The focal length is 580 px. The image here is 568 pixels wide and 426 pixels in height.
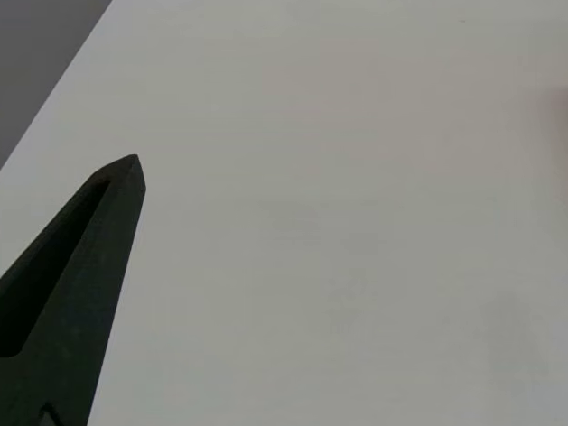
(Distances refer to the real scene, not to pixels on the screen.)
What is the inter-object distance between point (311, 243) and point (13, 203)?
0.203 m

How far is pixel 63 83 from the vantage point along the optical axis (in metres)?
0.508

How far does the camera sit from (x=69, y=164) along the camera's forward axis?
433 millimetres

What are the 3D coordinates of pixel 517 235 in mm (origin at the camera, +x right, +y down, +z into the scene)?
(152, 14, 367)

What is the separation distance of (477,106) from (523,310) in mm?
201

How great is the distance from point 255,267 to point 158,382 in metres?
0.088

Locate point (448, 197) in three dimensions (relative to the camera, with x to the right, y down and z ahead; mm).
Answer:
(114, -11, 394)

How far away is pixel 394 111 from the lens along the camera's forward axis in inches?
18.33

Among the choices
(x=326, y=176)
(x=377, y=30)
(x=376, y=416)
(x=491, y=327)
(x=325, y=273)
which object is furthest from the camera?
(x=377, y=30)

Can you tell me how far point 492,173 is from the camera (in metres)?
0.408

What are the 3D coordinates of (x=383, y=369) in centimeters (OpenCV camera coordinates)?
(5.3, 8.2, 30.5)

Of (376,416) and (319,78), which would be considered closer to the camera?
(376,416)

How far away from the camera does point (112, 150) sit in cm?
44.1

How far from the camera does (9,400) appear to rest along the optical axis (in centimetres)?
7.0

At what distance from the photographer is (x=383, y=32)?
0.555m

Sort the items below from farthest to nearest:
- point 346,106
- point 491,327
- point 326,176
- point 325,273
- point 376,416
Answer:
point 346,106
point 326,176
point 325,273
point 491,327
point 376,416

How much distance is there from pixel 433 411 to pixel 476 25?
1.358ft

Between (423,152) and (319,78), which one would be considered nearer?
(423,152)

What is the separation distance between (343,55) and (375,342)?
11.83 inches

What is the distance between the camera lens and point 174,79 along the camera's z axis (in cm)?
50.7

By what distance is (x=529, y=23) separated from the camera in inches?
22.17

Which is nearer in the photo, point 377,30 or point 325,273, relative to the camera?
point 325,273

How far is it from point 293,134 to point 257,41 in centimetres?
14.7
